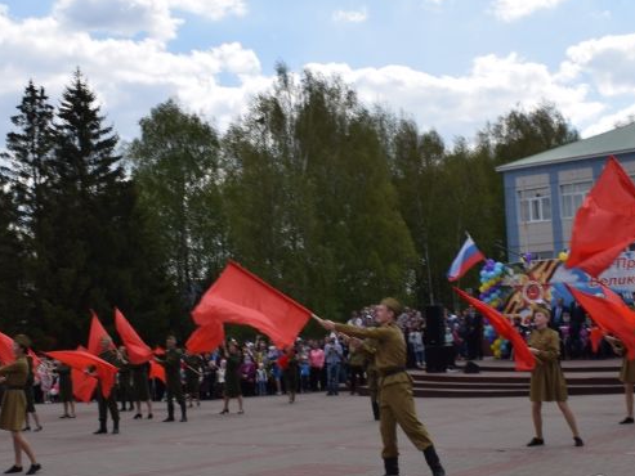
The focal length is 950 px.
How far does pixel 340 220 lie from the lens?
50.7m

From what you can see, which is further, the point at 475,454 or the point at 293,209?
the point at 293,209

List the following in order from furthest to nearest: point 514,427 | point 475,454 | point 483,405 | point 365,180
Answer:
point 365,180, point 483,405, point 514,427, point 475,454

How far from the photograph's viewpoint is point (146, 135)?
55.1 metres

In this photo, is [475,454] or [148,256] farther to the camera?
[148,256]

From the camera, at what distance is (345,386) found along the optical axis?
30.9 meters

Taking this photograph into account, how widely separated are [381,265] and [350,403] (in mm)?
26158

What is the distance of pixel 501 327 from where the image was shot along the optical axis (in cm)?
1238

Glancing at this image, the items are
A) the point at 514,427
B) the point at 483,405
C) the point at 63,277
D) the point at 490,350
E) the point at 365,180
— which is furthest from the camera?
the point at 365,180

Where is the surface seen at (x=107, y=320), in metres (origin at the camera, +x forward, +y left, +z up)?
(42.75, 9.57, -3.78)

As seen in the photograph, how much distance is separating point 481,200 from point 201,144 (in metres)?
17.6

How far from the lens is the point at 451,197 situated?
58774mm

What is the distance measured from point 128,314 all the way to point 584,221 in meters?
34.1

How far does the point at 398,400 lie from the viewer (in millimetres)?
9662

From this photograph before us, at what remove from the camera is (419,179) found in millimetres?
59317

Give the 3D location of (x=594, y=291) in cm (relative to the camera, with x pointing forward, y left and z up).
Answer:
(2777, -802, -156)

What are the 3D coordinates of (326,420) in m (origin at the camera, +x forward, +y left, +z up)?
(19.28, -0.18, -3.73)

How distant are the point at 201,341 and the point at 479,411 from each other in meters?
6.50

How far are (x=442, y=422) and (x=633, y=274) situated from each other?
12.8 meters

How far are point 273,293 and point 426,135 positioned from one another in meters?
51.7

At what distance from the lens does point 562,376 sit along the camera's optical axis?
1243 cm

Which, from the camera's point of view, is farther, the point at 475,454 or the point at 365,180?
the point at 365,180

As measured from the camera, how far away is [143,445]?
16.0 meters
